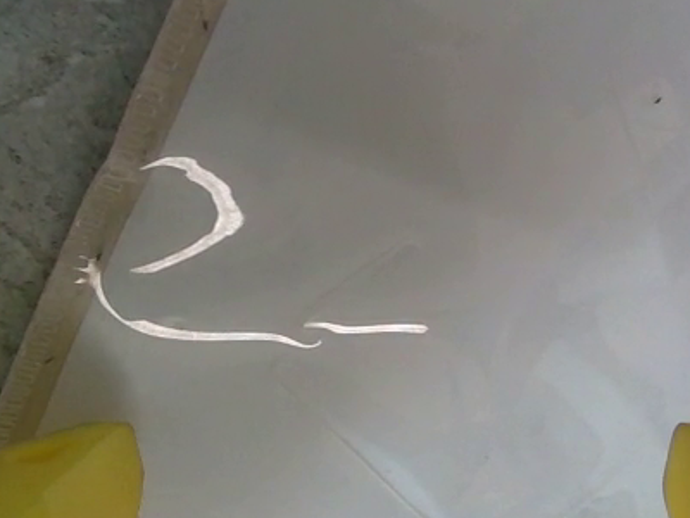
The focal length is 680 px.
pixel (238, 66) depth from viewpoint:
81 millimeters.
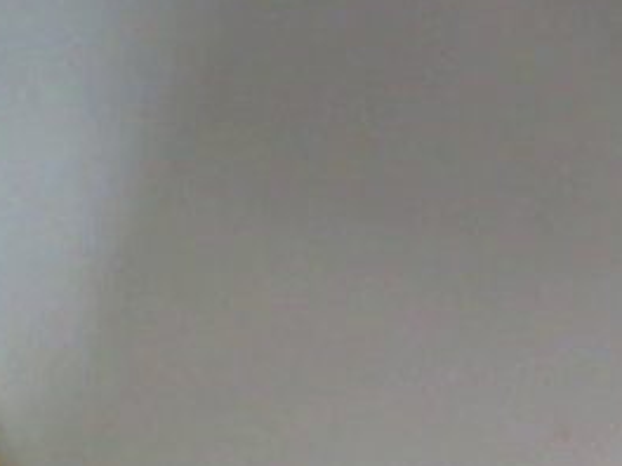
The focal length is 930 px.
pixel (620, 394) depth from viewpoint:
118 millimeters.
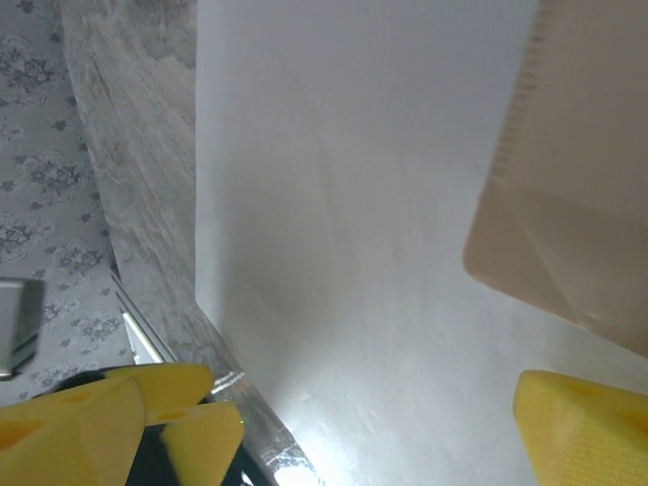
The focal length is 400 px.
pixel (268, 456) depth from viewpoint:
287 millimeters.
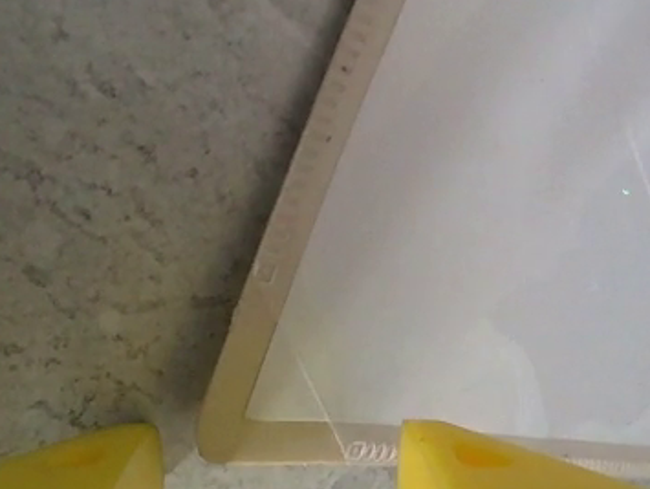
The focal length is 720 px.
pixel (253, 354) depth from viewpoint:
92 millimeters.
